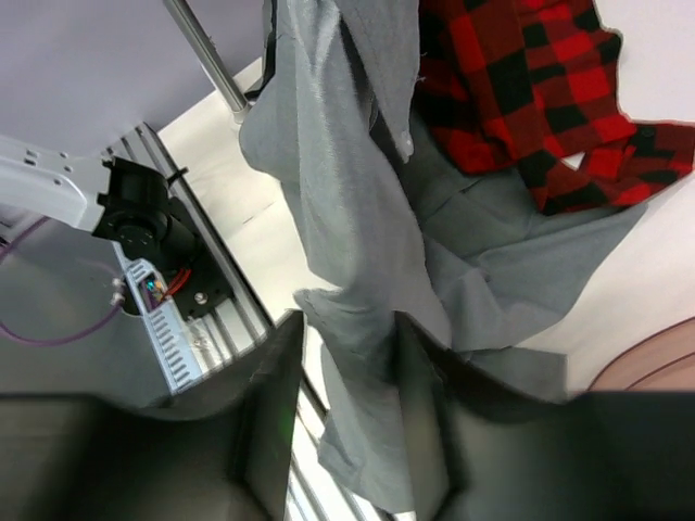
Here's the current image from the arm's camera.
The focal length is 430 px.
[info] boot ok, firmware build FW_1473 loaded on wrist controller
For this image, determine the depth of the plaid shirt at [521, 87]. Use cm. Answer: 31.9
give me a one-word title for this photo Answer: laundry
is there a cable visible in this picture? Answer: yes, a thin cable curves along the left side.
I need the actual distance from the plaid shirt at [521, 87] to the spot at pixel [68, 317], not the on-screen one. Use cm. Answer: 61.7
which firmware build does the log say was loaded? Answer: the log says firmware build FW_1473 was loaded.
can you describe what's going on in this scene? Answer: a dark two-fingered gripper is reaching down and seems to be holding a piece of grey fabric. more grey fabric and a red and black checked cloth lie on a pale surface, with metal rails and some robot hardware off to the left.
